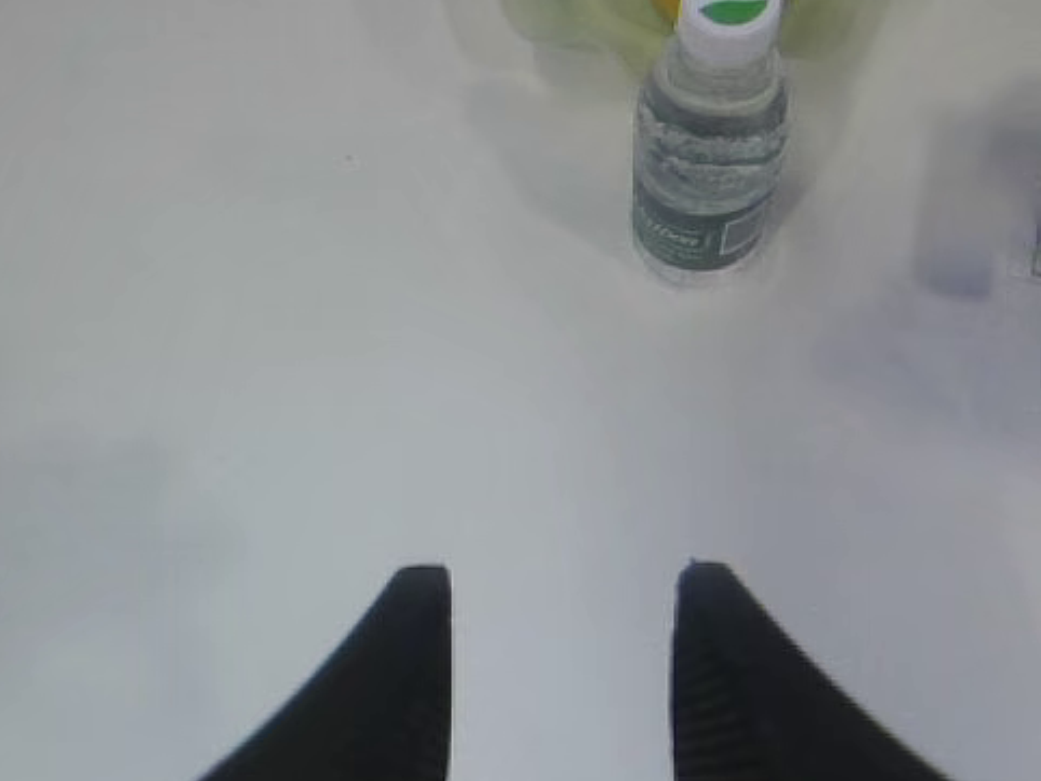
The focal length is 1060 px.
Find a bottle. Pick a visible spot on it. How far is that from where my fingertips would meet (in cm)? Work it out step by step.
Where the fingertips would meet: pixel (559, 642), depth ≈ 12.0 cm
Bottle: pixel (715, 96), depth ≈ 35.8 cm
Ahead = object depth - fingertip depth = 35.8 - 12.0 = 23.8 cm
Right of the fingertips ≈ 5.7 cm
Down from the fingertips ≈ -12.2 cm
Distance = sqrt(ahead^2 + right^2 + down^2) = sqrt(23.8^2 + 5.7^2 + (-12.2)^2) = 27.3 cm
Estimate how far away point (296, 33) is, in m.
0.556
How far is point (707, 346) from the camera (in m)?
0.480
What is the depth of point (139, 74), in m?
0.556
